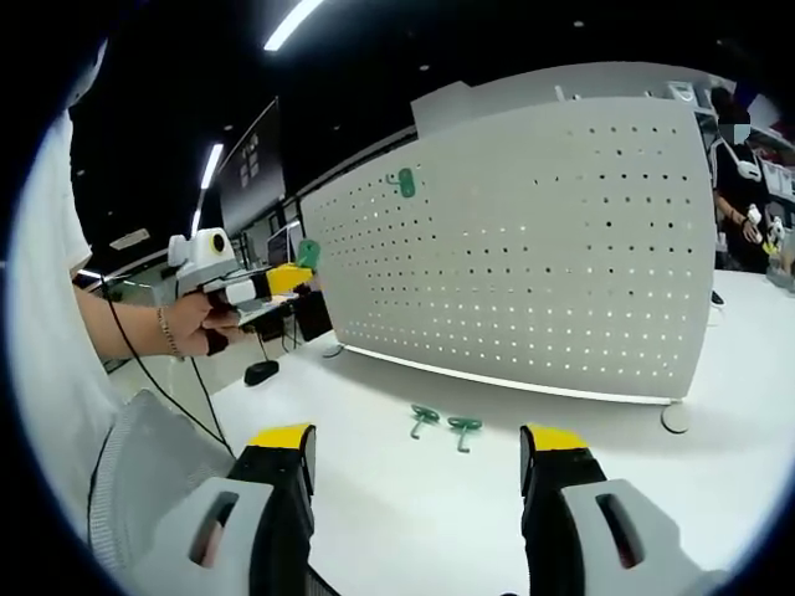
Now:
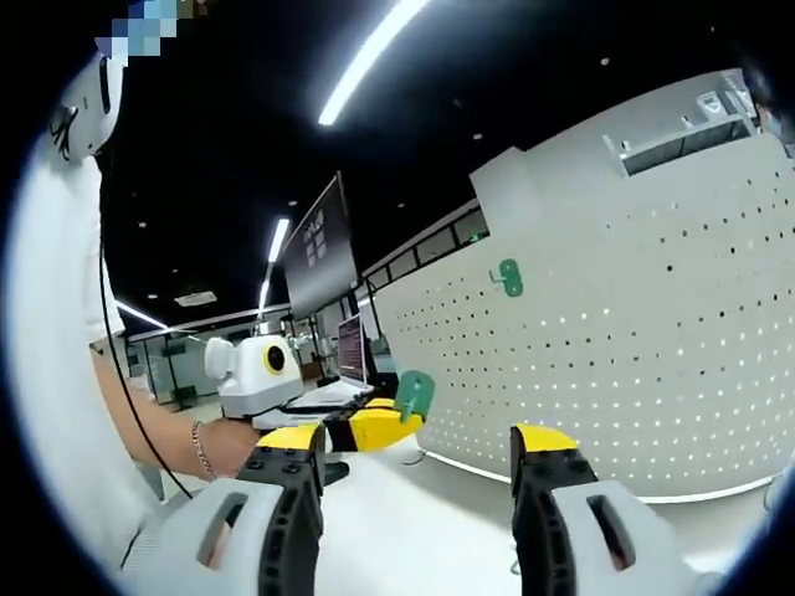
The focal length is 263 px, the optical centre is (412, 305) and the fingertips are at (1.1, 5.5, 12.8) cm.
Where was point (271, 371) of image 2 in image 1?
[215, 252]
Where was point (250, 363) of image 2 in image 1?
[201, 246]
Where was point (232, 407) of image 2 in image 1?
[189, 282]
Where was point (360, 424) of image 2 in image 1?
[273, 274]
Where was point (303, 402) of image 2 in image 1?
[238, 274]
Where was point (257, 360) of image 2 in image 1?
[206, 244]
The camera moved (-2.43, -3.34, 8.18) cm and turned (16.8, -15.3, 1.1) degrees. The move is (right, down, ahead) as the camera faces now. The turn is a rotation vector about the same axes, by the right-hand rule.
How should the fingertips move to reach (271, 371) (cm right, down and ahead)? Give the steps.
Same point in image 1: (215, 252)
Lens distortion: too large to triangulate
Depth by eye ≈ 19.7 cm
Right of the camera ≈ -12.0 cm
Down from the camera ≈ 5.7 cm
From the fingertips = (right, down, depth) − fingertips = (-12.0, 5.7, 19.7) − (1.1, 5.5, 12.8) = (-13.1, 0.2, 6.9) cm
Between the fingers? no
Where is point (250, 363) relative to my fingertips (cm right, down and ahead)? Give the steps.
Same point in image 1: (201, 246)
Lens distortion: too large to triangulate
Depth by eye ≈ 18.3 cm
Right of the camera ≈ -13.3 cm
Down from the camera ≈ 4.8 cm
From the fingertips = (right, down, depth) − fingertips = (-13.3, 4.8, 18.3) − (1.1, 5.5, 12.8) = (-14.4, -0.7, 5.5) cm
Between the fingers? no
